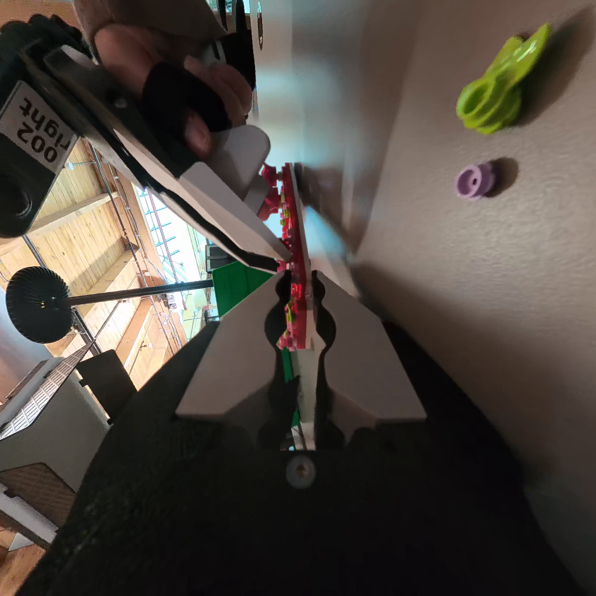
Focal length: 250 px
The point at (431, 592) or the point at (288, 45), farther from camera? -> point at (288, 45)
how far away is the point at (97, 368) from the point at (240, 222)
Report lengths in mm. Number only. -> 548
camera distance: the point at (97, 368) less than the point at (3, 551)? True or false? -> true
